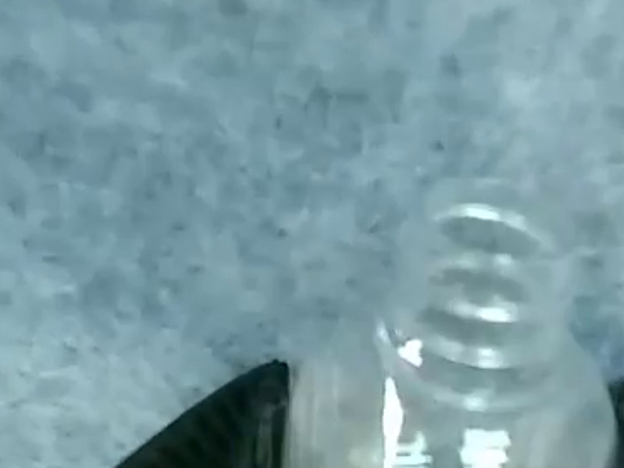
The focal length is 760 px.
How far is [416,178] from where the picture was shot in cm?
9.7

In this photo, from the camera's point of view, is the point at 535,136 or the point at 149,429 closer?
the point at 535,136

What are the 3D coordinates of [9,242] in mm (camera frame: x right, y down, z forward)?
(-43, 1, 112)

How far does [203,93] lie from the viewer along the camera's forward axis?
9.5 cm

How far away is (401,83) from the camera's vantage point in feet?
0.298

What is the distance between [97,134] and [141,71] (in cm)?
1.1

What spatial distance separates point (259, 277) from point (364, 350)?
0.72 inches

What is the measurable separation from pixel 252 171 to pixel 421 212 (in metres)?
0.023

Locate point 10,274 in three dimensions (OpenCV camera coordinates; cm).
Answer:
(-4.4, 0.6, 11.5)

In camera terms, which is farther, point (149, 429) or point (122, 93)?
point (149, 429)

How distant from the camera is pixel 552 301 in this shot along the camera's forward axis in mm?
100

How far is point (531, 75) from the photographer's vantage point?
88 mm

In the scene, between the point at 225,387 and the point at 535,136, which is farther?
the point at 225,387

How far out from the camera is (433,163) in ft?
0.314

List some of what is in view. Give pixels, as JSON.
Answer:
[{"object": "clear bottle", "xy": [481, 397]}]

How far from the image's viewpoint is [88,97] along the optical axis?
98 mm

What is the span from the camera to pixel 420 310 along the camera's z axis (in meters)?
0.103

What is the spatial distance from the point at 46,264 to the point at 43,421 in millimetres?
33
